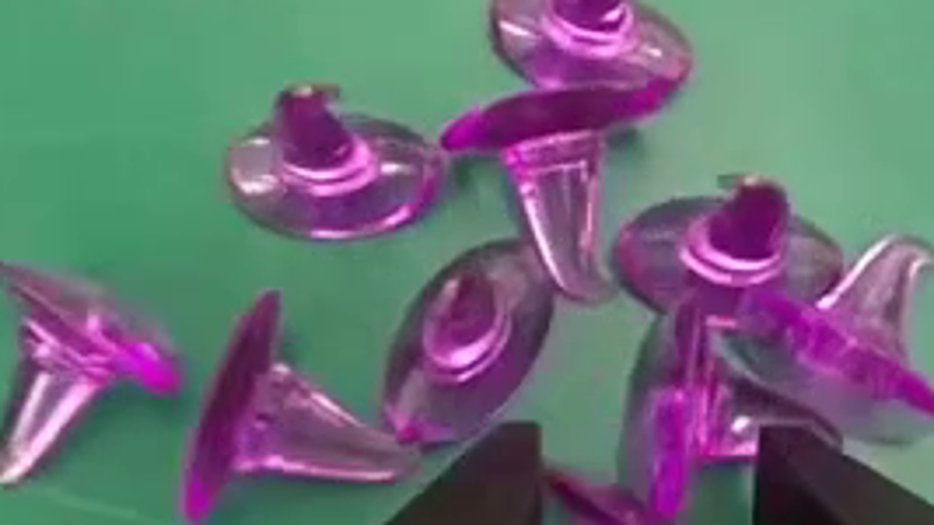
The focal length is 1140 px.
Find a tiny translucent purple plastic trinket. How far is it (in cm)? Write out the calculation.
Position in the image: (96, 344)
Edges: (15, 373), (176, 378)
Size in the image = sqrt((176 - 15)**2 + (378 - 373)**2) = 161 px
Real size ~ 1.8 cm
Distance from the camera = focal length * real size / size in the image = 1140 * 1.8 / 161 = 12.7 cm
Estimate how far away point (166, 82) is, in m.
0.135
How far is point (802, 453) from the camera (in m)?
0.096
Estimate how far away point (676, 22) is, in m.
0.137
